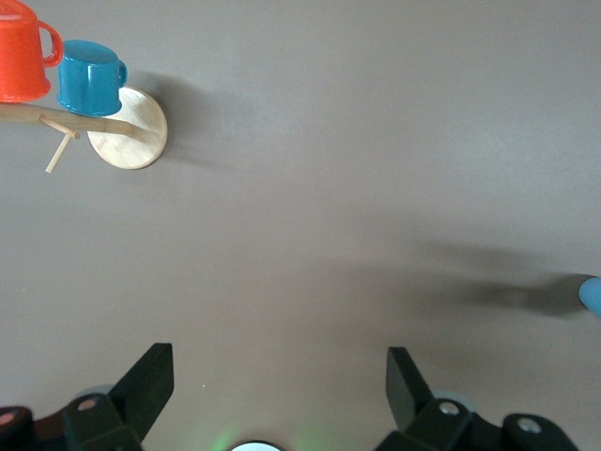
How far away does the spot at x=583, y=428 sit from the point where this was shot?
679 mm

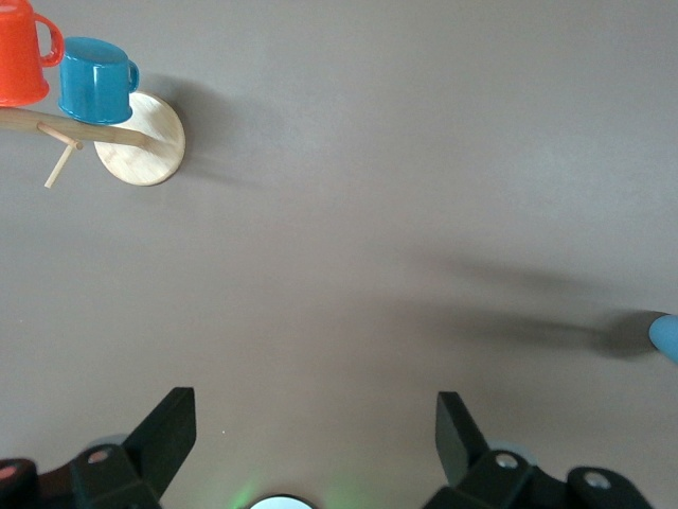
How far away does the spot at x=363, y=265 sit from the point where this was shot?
623 mm

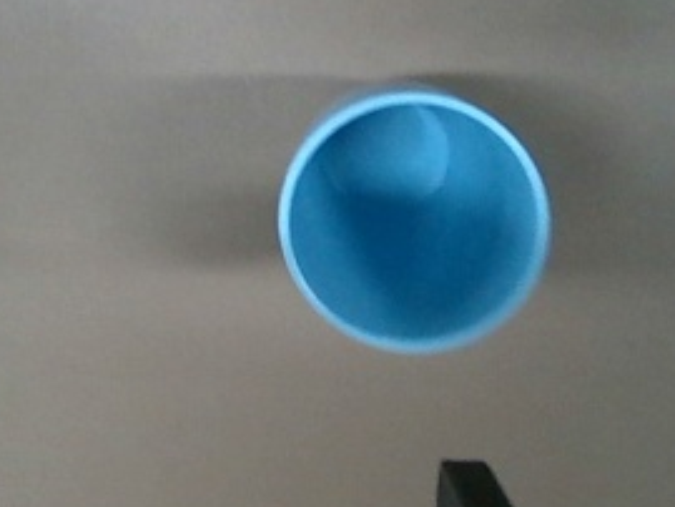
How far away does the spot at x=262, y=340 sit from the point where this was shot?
417 mm

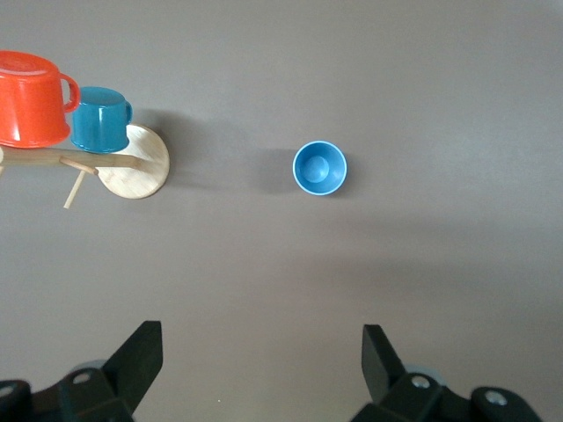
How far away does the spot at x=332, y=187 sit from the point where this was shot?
521 mm

